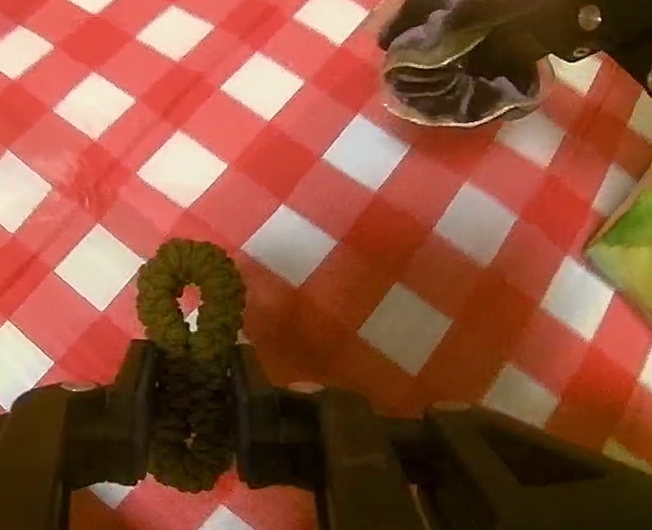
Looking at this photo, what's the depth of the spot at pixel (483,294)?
26.2 cm.

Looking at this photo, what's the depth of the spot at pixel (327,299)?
25.6 cm.

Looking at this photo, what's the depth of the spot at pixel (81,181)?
26.5 cm.

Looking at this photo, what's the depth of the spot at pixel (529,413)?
24.5 cm.

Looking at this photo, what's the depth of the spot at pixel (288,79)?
29.1 cm.

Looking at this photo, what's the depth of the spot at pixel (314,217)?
26.7 cm.

